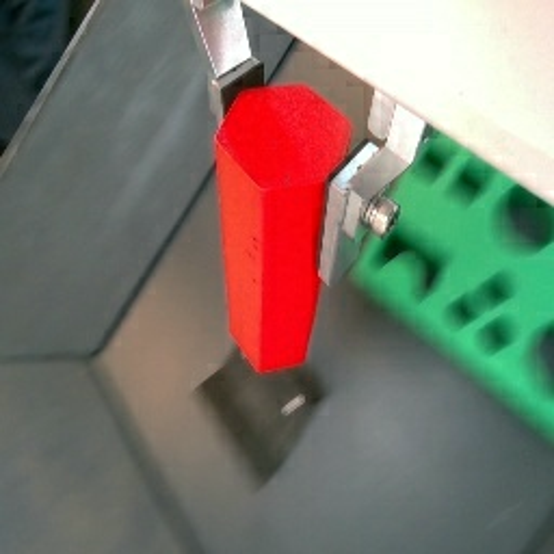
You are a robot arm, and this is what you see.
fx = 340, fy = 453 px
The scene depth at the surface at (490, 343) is 0.33 m.
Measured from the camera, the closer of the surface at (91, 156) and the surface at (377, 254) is the surface at (377, 254).
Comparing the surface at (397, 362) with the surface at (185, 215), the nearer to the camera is the surface at (397, 362).
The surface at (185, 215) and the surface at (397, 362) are 0.34 m apart.
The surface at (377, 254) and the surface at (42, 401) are 0.48 m apart.
